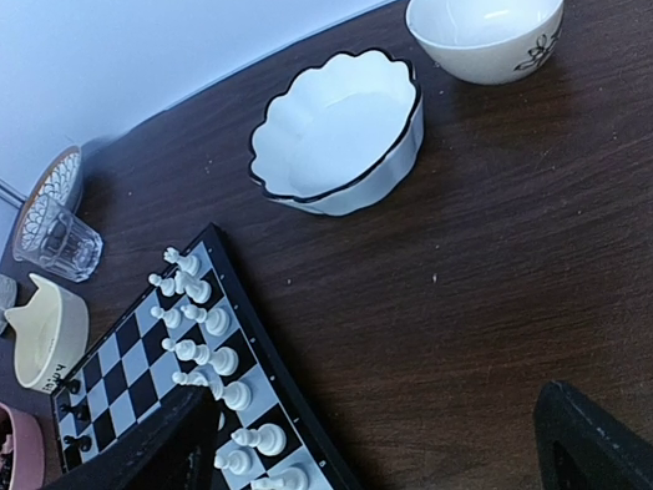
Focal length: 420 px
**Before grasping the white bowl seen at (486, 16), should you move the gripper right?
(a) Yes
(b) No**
a

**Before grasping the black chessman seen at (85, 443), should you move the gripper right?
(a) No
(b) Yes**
a

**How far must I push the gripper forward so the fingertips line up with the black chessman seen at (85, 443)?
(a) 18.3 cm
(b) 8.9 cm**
b

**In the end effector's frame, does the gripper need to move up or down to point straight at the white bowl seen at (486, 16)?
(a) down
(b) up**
b

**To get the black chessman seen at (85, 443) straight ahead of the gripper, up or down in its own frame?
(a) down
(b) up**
a

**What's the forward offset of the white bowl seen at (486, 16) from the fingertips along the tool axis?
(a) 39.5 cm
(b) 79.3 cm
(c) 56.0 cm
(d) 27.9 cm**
d

